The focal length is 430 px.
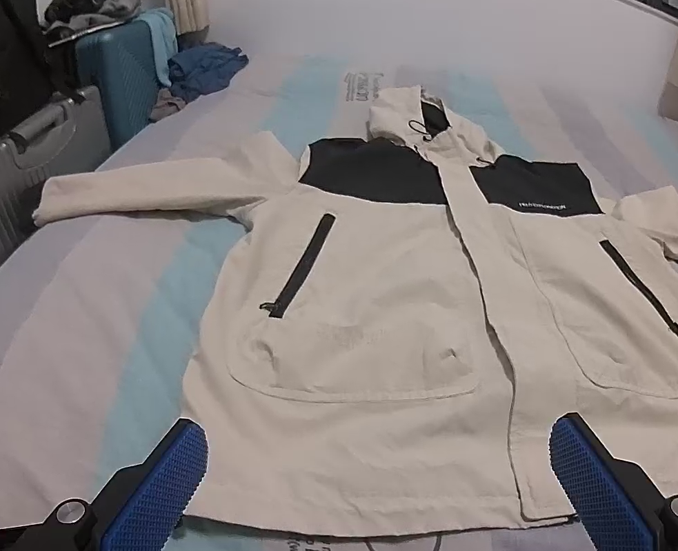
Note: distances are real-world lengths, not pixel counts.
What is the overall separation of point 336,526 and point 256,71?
117.8cm

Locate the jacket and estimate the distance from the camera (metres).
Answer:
(416, 352), 0.344 metres

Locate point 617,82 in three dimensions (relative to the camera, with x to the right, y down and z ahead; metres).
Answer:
(0.936, -0.698, 1.133)

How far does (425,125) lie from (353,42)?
561 mm

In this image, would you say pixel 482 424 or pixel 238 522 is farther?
pixel 482 424

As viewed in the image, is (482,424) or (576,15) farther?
(576,15)

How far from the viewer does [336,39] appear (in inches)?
46.08

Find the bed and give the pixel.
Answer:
(58,338)

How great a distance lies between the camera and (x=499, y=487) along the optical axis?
9.70 inches

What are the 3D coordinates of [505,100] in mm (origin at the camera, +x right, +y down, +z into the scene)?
(445, -493, 1044)

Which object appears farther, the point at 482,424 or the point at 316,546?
the point at 482,424

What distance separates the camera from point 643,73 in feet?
3.58

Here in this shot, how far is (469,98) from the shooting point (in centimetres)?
103.3

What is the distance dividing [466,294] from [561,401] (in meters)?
0.14

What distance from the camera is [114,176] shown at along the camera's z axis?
595mm

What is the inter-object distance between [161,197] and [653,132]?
53.44 inches

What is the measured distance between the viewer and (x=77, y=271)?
43.4 centimetres

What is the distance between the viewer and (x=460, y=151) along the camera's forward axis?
2.241 ft

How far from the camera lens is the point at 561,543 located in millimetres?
213
